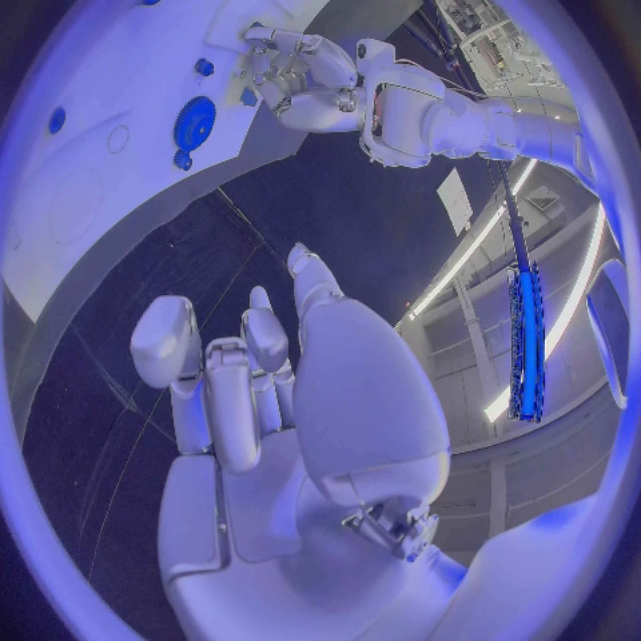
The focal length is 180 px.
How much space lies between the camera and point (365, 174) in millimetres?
804

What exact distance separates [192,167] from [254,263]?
67.0 cm

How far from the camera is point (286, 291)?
0.94 metres

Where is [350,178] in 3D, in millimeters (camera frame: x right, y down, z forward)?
(183, -582, 809)

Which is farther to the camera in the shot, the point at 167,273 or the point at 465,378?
the point at 465,378

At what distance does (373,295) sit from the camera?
3.496ft

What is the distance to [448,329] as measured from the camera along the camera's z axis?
2.25 metres

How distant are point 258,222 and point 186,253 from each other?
38.8 cm

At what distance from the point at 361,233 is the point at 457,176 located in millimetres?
763

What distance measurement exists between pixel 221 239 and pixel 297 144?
19.12 inches

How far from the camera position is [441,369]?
2205mm

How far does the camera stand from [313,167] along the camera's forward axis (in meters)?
0.78

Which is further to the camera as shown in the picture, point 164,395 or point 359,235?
point 359,235

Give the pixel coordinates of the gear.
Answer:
[198, 123]

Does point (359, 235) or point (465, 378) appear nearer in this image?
point (359, 235)

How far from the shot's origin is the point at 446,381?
2139mm

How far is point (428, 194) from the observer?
0.85 m

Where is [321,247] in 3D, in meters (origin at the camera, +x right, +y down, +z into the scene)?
(0.034, -0.311, 0.942)
